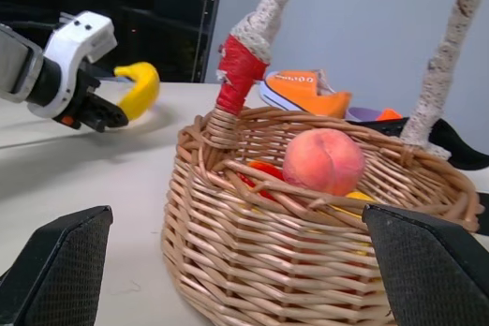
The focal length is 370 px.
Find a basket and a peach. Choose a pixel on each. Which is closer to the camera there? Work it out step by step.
Basket: pixel (279, 269), depth: about 17.7 cm
Peach: pixel (325, 161), depth: about 27.5 cm
Comparison: 17.7 < 27.5
Answer: basket
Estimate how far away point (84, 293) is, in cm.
7.8
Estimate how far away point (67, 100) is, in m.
0.364
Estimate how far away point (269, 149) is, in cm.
31.6
